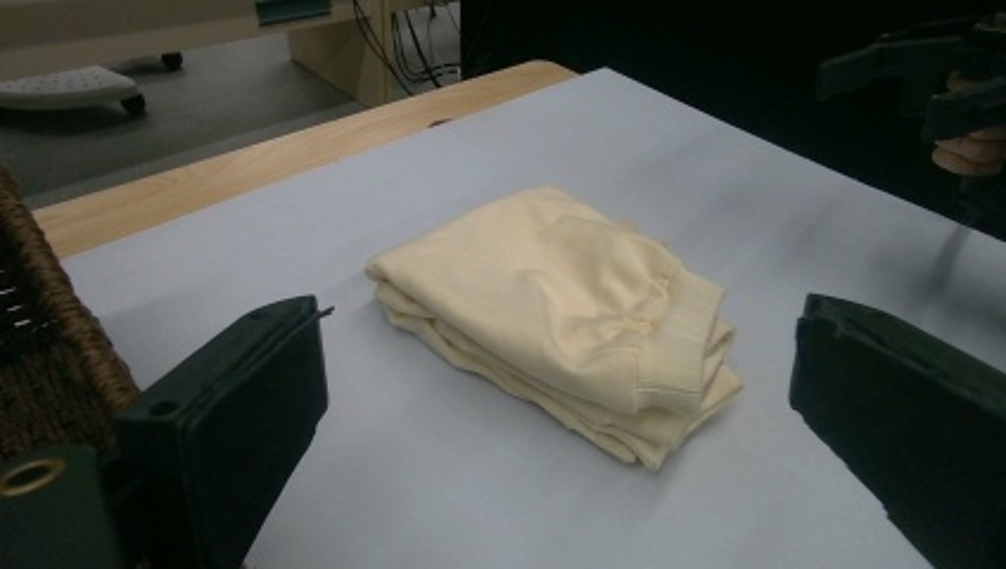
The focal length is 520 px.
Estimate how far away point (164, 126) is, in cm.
157.2
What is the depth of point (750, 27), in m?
0.98
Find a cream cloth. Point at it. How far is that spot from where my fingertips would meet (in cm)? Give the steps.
Where the fingertips would meet: pixel (547, 319), depth ≈ 11.4 cm
Cream cloth: pixel (542, 295), depth ≈ 29.7 cm
Forward = object depth - fingertip depth = 29.7 - 11.4 = 18.3 cm
Right of the fingertips ≈ 1.3 cm
Down from the fingertips ≈ -0.2 cm
Straight-line distance = √(forward² + right² + down²) = √(18.3² + 1.3² + (-0.2)²) = 18.3 cm
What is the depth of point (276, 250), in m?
0.35
